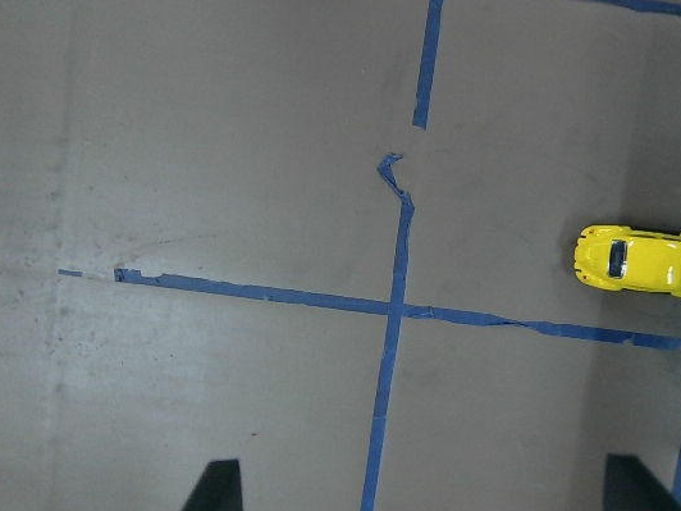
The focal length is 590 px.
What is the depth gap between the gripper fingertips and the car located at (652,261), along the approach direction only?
24.6 cm.
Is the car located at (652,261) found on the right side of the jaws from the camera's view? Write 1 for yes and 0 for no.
1
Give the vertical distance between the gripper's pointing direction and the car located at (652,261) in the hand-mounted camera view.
Up by 3.2 cm.
